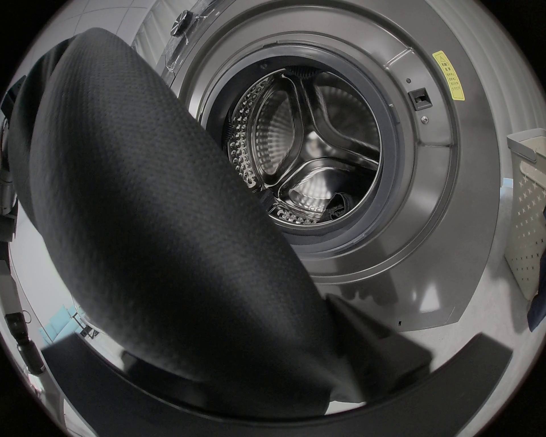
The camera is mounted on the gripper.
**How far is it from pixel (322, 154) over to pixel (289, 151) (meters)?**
0.107 metres

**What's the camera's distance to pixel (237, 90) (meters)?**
0.194 metres

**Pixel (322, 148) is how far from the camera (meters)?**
0.403 metres

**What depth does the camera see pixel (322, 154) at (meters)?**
0.414 metres

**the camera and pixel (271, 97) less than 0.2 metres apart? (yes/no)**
no

